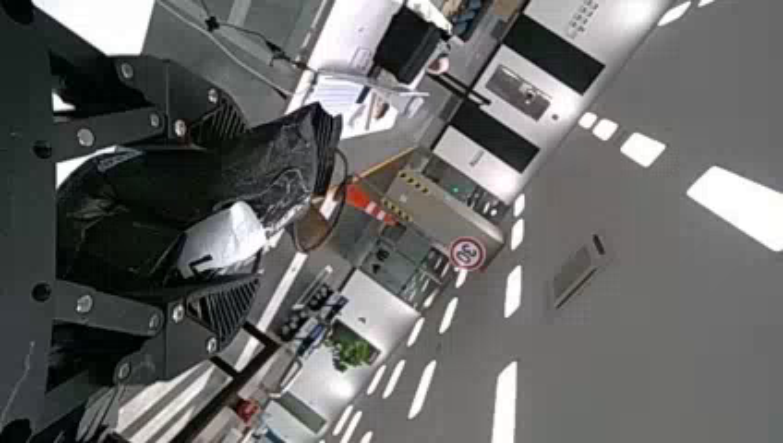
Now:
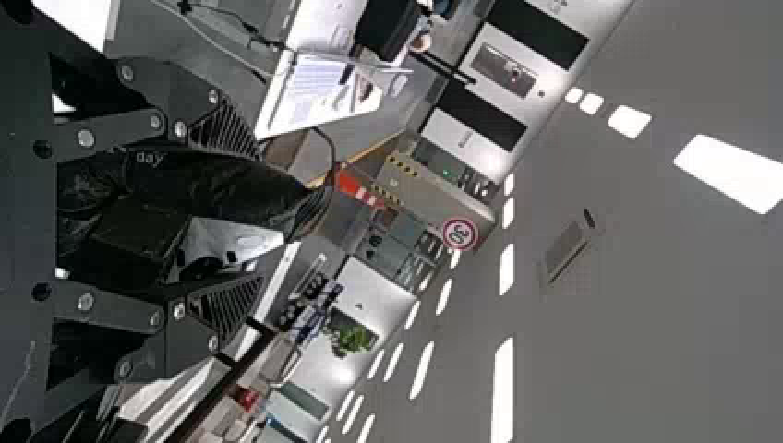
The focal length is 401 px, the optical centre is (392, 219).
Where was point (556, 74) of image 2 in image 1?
[571, 98]
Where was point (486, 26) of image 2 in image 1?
[502, 49]
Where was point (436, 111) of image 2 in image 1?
[449, 129]
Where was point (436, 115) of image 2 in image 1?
[449, 133]
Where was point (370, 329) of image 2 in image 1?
[372, 344]
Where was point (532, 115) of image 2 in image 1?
[545, 138]
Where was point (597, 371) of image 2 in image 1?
[602, 402]
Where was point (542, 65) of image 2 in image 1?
[556, 89]
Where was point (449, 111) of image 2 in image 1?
[462, 130]
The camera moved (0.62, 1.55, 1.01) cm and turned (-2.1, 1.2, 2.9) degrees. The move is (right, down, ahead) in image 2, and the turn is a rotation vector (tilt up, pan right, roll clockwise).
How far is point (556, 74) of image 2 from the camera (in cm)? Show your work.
Match in image 1: (571, 98)
Lens distortion: small
Without the rotation = (571, 98) rotated by (2.1, -1.2, -2.9) degrees = (556, 74)
Disparity in x = 556 - 556 = 0 px, too small to triangulate
Depth by eye ≈ 828.4 cm
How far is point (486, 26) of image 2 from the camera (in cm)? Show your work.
Match in image 1: (502, 49)
Lens distortion: small
Without the rotation = (502, 49) rotated by (2.1, -1.2, -2.9) degrees = (486, 27)
Disparity in y = 27 - 26 = 1 px, too small to triangulate
Depth by eye ≈ 826.5 cm
